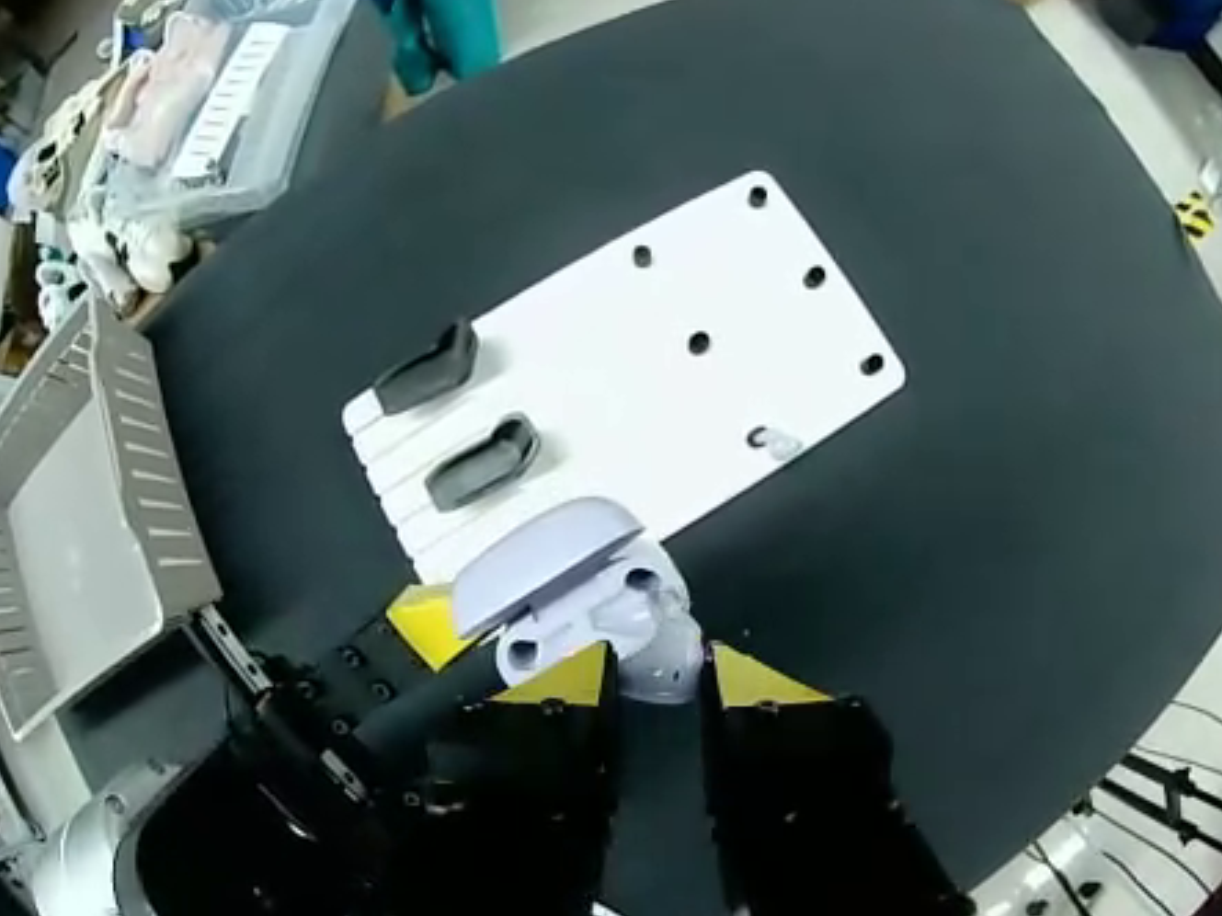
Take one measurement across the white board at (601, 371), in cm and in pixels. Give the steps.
Real span ≈ 15.8 cm
Opposite edges: (546, 279), (690, 520)
Apparent span = √((690 - 546)² + (520 - 279)²) = 281 px
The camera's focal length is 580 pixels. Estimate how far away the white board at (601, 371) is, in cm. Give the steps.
Distance = focal length × real span / apparent span = 580 × 15.8 / 281 = 32.6 cm
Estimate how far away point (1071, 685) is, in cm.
30.7
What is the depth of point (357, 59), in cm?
53.3
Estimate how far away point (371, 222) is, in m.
0.335
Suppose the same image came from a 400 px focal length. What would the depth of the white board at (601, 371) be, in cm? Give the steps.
Distance = focal length × real span / apparent span = 400 × 15.8 / 281 = 22.5 cm
